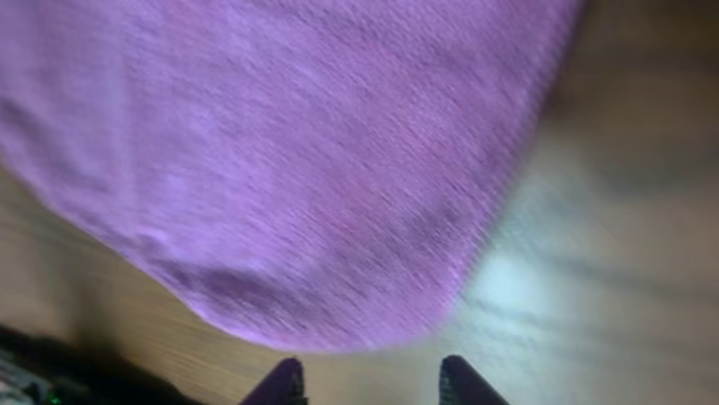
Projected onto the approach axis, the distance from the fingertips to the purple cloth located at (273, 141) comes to 4 inches.
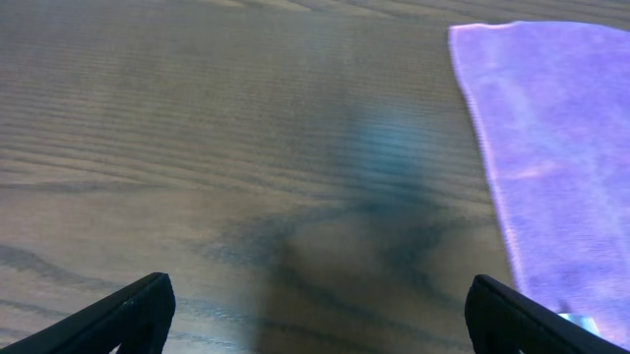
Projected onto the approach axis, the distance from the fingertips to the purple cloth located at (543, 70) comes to 8 inches.
